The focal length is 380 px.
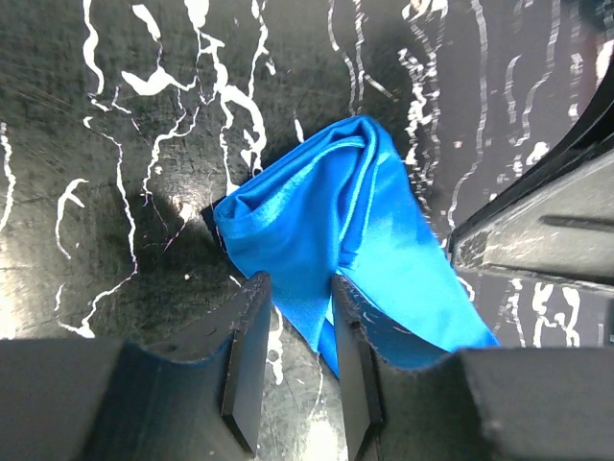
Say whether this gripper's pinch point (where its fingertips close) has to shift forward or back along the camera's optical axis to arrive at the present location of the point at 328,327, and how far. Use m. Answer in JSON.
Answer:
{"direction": "forward", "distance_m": 0.023}

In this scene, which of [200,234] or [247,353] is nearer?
[247,353]

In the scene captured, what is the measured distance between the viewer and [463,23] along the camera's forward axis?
0.20 m

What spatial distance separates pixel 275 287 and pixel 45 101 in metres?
0.10

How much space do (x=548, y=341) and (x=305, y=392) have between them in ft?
0.72

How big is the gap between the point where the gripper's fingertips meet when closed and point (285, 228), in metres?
0.02

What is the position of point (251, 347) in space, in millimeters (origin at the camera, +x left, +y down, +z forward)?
(16, 31, 103)

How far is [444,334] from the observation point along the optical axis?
20.3cm

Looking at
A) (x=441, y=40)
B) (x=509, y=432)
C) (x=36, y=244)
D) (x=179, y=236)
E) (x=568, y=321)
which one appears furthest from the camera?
(x=568, y=321)

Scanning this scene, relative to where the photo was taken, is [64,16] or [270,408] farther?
[270,408]

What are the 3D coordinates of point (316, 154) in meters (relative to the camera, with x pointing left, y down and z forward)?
(-0.003, -0.033, 0.153)

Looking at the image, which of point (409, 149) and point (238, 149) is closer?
point (238, 149)

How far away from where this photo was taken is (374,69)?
7.03 inches

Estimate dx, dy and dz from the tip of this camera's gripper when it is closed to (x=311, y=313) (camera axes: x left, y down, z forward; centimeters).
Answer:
(-0.3, 1.4, 0.9)

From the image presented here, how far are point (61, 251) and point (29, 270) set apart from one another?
11 mm

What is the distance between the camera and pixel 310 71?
16.3cm

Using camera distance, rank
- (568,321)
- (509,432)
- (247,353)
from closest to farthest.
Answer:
(509,432)
(247,353)
(568,321)

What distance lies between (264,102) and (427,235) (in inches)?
3.96

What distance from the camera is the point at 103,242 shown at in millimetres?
133

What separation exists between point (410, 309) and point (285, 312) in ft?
0.22

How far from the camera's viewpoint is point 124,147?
13.2cm

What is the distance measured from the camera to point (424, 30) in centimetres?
19.0

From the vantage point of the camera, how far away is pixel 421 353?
0.234 ft

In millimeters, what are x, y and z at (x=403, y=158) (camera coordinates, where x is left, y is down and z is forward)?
(-50, -39, 195)

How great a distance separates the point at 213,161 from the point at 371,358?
0.10 meters

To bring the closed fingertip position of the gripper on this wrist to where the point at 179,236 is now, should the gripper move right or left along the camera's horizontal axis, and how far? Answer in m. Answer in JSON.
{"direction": "left", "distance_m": 0.048}

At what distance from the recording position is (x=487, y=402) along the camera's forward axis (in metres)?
0.03
